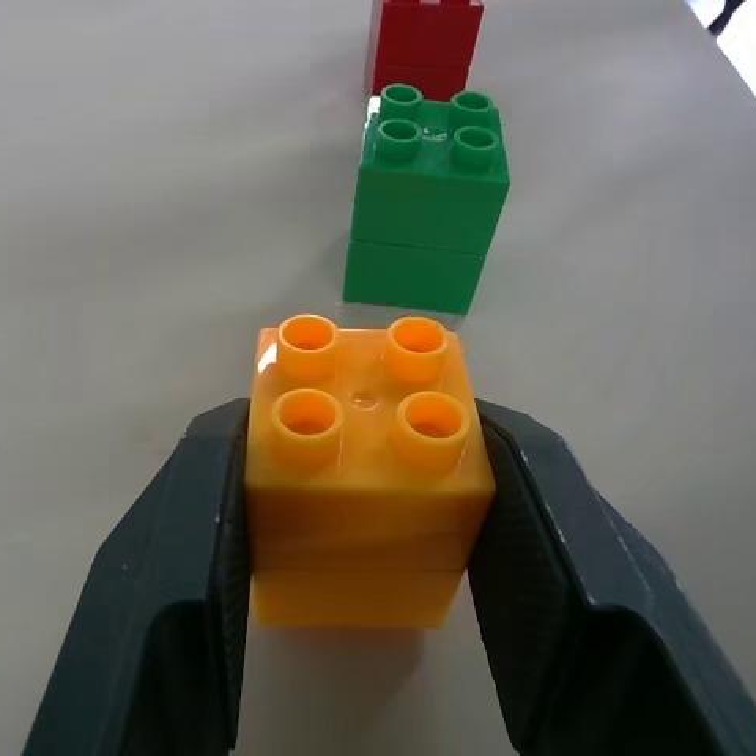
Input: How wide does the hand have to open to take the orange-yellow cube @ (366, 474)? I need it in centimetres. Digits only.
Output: 3.1
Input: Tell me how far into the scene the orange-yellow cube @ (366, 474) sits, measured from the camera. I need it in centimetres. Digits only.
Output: 7.7
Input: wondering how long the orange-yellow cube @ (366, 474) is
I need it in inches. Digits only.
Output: 1.8
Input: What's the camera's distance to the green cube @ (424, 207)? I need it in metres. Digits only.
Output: 0.139
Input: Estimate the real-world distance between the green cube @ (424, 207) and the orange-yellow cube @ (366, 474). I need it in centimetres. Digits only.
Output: 8.2
